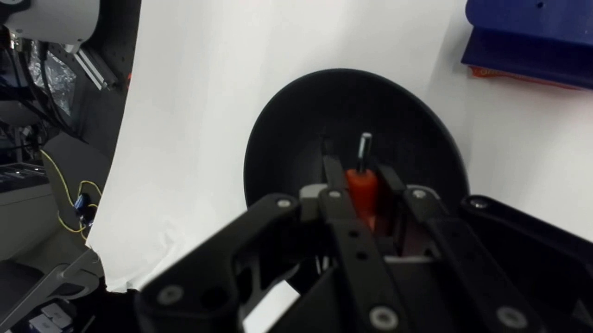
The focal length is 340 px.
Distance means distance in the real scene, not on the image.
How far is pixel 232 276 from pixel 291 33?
27.3 cm

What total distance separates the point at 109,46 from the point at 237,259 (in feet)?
1.727

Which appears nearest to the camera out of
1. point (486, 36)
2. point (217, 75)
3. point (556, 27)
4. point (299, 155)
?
point (556, 27)

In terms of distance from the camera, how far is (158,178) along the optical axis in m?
0.451

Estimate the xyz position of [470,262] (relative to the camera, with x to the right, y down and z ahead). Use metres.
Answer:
(0.043, 0.024, 0.085)

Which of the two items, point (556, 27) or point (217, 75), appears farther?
point (217, 75)

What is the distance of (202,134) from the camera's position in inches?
15.61

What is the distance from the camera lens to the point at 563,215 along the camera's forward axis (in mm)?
223

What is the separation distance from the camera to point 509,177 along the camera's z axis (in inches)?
9.30

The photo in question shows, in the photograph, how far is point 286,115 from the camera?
27.1 centimetres

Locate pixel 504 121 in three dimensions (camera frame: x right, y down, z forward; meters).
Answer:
(0.141, -0.032, 0.233)

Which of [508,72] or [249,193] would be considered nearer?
[508,72]

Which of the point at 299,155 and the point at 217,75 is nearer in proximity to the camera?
the point at 299,155

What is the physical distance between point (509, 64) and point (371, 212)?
127mm

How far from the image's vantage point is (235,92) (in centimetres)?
36.0

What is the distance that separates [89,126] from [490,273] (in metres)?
0.658

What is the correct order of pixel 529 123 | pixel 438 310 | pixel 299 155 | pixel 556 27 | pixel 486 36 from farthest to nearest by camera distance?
pixel 299 155 → pixel 529 123 → pixel 486 36 → pixel 556 27 → pixel 438 310

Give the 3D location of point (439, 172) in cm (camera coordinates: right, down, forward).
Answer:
(10.0, 0.3, 24.2)

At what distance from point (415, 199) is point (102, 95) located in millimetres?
563

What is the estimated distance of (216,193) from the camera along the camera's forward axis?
0.400 meters

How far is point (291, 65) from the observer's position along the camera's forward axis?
31.8 cm

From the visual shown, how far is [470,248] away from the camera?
0.090m

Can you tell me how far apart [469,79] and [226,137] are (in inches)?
9.61
